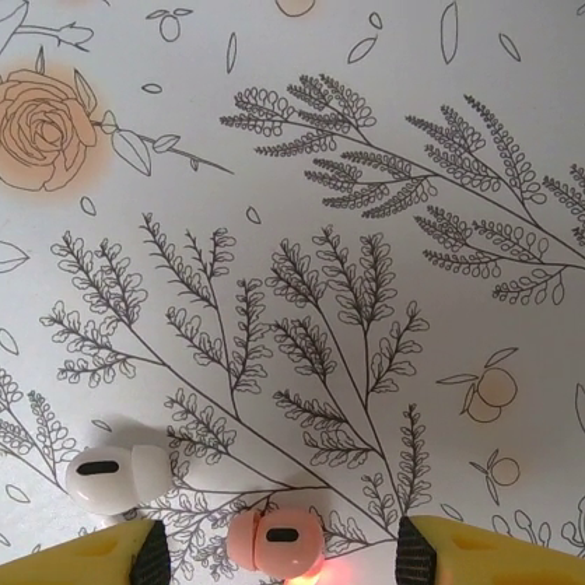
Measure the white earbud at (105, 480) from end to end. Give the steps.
Real size ~ 2.2 cm
Edges: (66, 482), (171, 478)
Size in the image = sqrt((171 - 66)**2 + (482 - 478)**2) = 105 px
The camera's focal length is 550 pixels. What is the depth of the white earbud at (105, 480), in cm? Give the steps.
Depth = focal length * real size / size in the image = 550 * 2.2 / 105 = 11.5 cm
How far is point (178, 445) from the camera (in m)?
0.129
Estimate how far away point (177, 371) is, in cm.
12.8
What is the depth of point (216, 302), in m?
0.126
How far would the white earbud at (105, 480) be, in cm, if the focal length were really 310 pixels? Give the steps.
Depth = focal length * real size / size in the image = 310 * 2.2 / 105 = 6.5 cm
